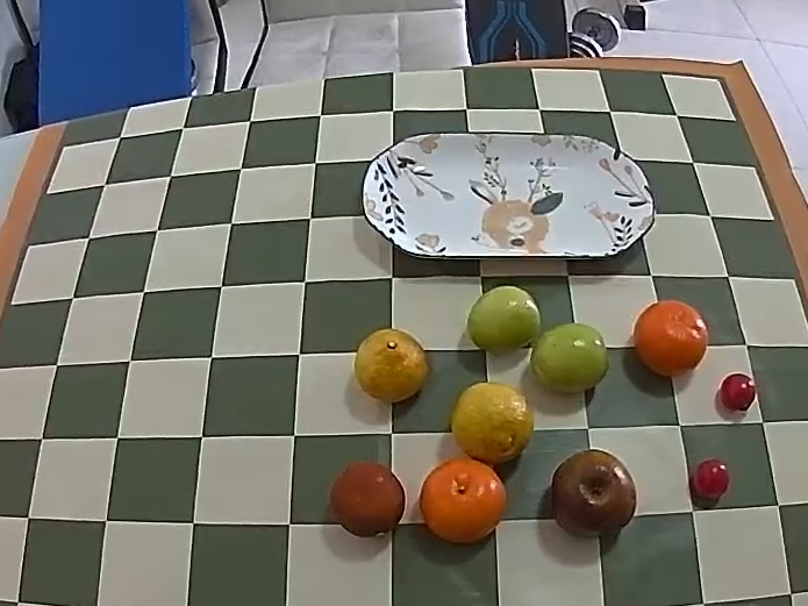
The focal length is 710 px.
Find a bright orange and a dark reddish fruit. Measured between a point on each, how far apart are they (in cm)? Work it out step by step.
Bright orange: pixel (462, 496), depth ≈ 49.8 cm
Dark reddish fruit: pixel (364, 496), depth ≈ 50.8 cm
Difference across the image ≈ 6.9 cm
Depth difference = 50.8 - 49.8 = 1.0 cm
Straight-line distance = sqrt(difference across the image^2 + depth difference^2) = sqrt(6.9^2 + 1.0^2) = 7.0 cm
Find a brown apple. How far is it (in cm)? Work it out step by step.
Pixel: (591, 490)
Edge pixels: (590, 449), (596, 535)
Apparent size = sqrt((596 - 590)^2 + (535 - 449)^2) = 86 px
Physical size ≈ 6.2 cm
Distance = focal length * physical size / apparent size = 710 * 6.2 / 86 = 51.2 cm
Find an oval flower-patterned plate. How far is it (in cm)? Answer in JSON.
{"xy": [449, 191], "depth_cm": 66.4}
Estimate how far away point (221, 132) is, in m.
0.73
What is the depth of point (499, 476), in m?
0.55
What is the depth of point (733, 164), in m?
0.68
